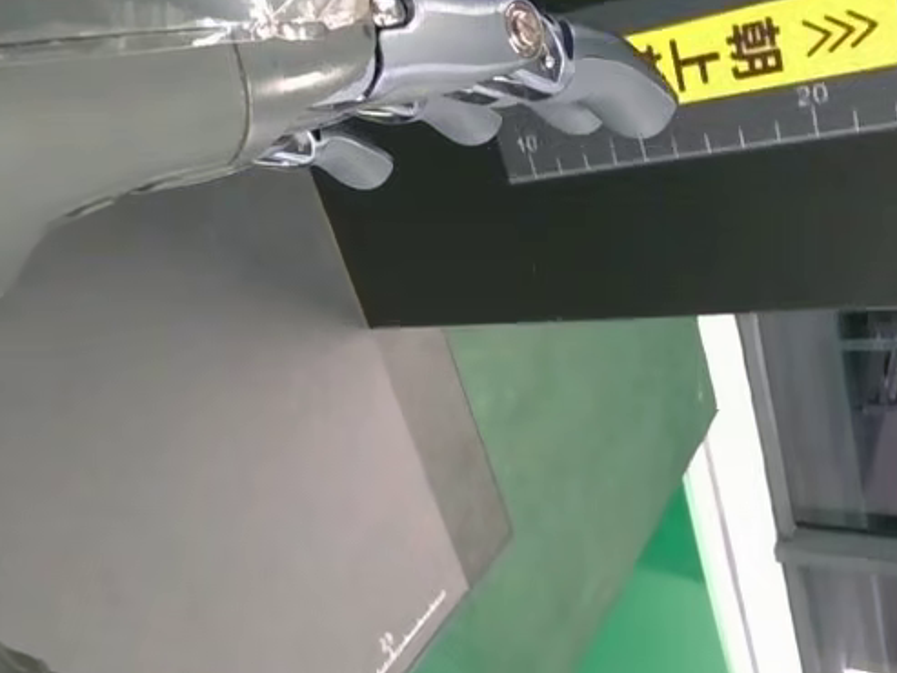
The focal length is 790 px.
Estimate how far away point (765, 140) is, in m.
0.21
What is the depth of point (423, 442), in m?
0.37
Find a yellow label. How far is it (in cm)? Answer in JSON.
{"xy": [823, 33], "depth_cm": 19.5}
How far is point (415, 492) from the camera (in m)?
0.36
